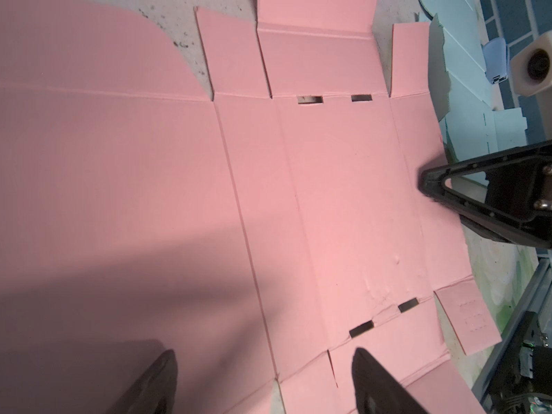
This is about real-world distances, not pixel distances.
How far is the spot at pixel (x=343, y=397) away from the spot at pixel (x=394, y=181)? A rough figure will do. Write numbers in words.
six inches
How far from the camera would you say the spot at pixel (x=357, y=340) is? A rough figure will do. Write numbers in words.
six inches
Which is further into the scene, the spot at pixel (x=343, y=397) or the spot at pixel (x=462, y=93)?
the spot at pixel (x=462, y=93)
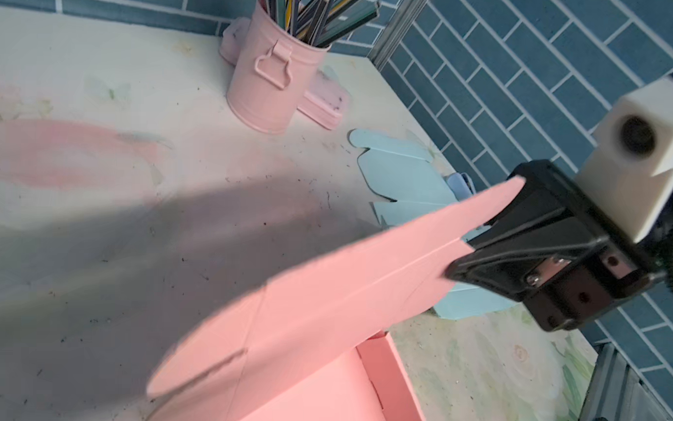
How far is the spot at pixel (x=642, y=326) away from the spot at pixel (x=370, y=106)? A rough figure will do. Write numbers in words.
twenty-four inches
How far from the camera would you say the spot at pixel (x=538, y=246) is? A rough figure will do. Write numbers in words.
nine inches
Which is further into the scene, the spot at pixel (x=370, y=106) or the spot at pixel (x=606, y=302)?
the spot at pixel (x=370, y=106)
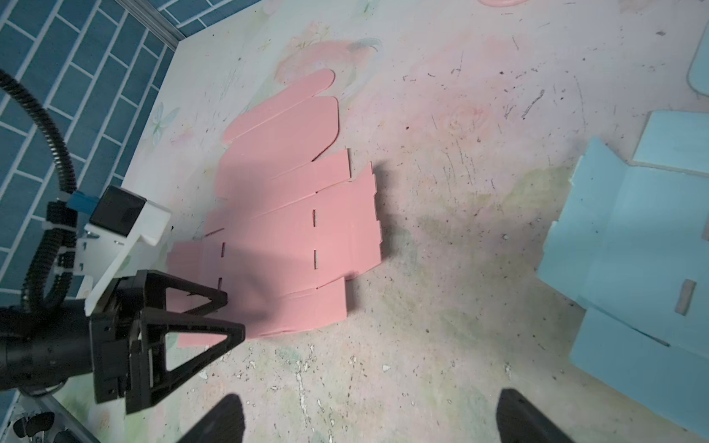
How far is the spot at pixel (x=148, y=381) away from the spot at pixel (x=432, y=14)? A rough figure will do. Write numbers in words.
seventeen inches
How far from the camera would you say the spot at pixel (x=331, y=381) is? A rough figure will do. Write numbers in words.
ten inches
Which is further into the scene, the spot at pixel (x=432, y=14) or the spot at pixel (x=646, y=385)?
the spot at pixel (x=432, y=14)
